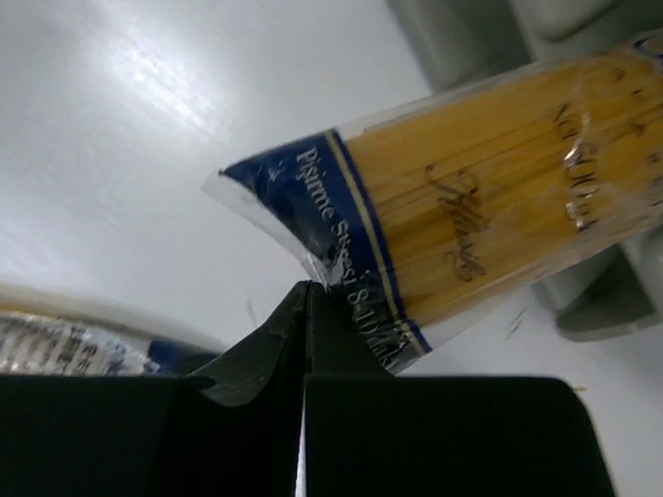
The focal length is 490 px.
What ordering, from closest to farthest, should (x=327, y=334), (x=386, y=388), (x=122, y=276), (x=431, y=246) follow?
(x=386, y=388), (x=327, y=334), (x=431, y=246), (x=122, y=276)

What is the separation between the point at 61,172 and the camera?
25.9 cm

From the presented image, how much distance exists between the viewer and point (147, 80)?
257mm

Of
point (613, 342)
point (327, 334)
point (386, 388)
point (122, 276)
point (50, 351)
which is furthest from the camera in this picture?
point (613, 342)

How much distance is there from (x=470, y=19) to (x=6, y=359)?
29.9 cm

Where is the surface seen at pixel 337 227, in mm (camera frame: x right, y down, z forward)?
(2, -5, 122)

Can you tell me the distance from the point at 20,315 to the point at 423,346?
0.221m

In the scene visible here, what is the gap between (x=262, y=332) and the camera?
0.338ft

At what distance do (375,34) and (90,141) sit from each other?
0.166 metres

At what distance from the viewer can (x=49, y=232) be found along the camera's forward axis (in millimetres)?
263

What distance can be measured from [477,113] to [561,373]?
244 millimetres

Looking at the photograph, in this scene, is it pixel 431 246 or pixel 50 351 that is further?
pixel 50 351

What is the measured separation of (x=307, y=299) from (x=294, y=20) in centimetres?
19.1

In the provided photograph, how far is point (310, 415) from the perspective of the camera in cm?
3.3

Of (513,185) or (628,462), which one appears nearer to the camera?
(513,185)

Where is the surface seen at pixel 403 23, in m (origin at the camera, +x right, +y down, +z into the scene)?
(0.039, -0.123, 0.262)

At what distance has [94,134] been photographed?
25.8 centimetres

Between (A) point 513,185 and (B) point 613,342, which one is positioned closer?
(A) point 513,185

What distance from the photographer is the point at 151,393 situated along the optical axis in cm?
3.4

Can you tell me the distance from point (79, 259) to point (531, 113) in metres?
0.240

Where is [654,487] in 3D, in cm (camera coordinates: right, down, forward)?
(22.2, 16.4, 34.0)

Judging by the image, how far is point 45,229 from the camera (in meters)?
0.263

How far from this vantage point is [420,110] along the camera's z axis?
0.456ft
